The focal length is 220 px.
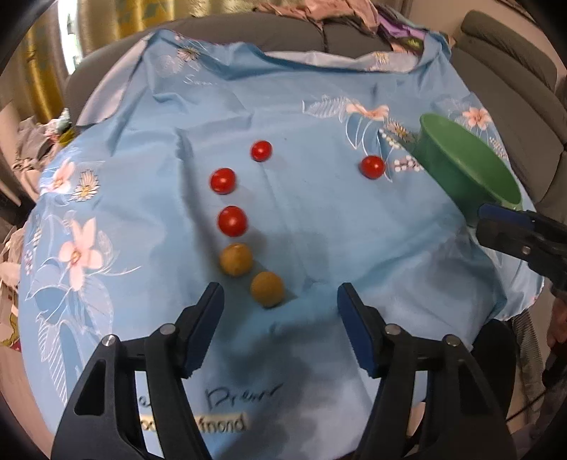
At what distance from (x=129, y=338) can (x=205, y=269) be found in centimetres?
9.7

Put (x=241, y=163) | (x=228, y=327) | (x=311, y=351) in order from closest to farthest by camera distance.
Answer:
(x=311, y=351) → (x=228, y=327) → (x=241, y=163)

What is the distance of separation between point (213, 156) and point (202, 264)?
0.168 meters

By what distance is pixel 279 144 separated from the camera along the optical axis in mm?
285

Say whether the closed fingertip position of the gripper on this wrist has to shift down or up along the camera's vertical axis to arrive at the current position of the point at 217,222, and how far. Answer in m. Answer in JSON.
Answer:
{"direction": "up", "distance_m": 0.043}

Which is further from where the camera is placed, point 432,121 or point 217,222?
point 432,121

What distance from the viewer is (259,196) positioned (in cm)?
23.0

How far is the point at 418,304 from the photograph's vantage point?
156 mm

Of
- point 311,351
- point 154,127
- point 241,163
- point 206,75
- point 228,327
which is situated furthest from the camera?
point 206,75

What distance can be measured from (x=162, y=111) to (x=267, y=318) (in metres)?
0.407

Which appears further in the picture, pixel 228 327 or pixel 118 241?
pixel 118 241

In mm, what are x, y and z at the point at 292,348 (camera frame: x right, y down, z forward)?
(5, 76, 126)

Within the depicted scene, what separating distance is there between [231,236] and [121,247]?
0.120m

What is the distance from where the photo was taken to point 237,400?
0.114 meters

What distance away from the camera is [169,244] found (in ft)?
0.589

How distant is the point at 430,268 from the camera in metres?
0.174

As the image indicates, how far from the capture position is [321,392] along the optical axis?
0.115 m

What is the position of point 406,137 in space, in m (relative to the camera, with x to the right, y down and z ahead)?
(0.228, -0.175, 0.333)

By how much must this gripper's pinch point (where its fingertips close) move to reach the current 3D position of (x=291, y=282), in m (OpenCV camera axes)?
(0.006, 0.008, 0.049)

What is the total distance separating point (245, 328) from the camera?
0.474ft

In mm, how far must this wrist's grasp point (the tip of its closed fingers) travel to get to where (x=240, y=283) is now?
57

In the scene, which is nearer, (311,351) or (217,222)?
(311,351)

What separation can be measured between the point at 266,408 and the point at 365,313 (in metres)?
0.092

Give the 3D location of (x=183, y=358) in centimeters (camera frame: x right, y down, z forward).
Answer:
(-3.6, 4.5, 6.1)

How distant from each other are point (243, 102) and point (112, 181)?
0.253 m

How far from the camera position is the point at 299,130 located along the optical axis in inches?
11.89

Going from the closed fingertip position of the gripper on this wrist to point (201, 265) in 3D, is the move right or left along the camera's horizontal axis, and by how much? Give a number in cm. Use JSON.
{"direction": "left", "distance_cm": 6.0}
